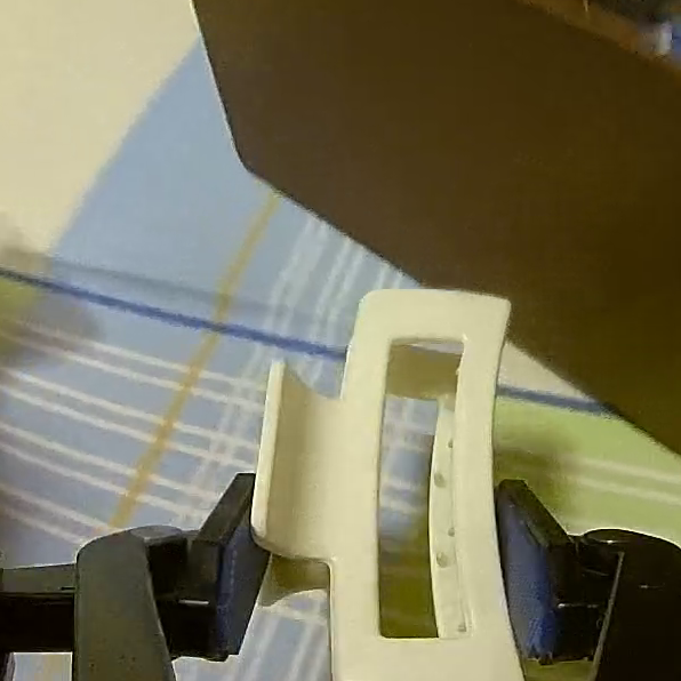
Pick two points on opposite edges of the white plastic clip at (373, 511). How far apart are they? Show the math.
True span ≈ 3.8 cm
Edges: (252, 517), (493, 506)
Apparent span = √((493 - 252)² + (517 - 506)²) = 241 px
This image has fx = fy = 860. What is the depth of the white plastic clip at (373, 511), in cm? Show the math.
Distance = focal length · true span / apparent span = 860 · 3.8 / 241 = 13.6 cm
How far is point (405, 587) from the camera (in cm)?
19.1
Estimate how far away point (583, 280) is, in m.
0.19
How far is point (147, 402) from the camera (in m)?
0.24
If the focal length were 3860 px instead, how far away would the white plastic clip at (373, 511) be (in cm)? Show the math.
Distance = focal length · true span / apparent span = 3860 · 3.8 / 241 = 60.9 cm
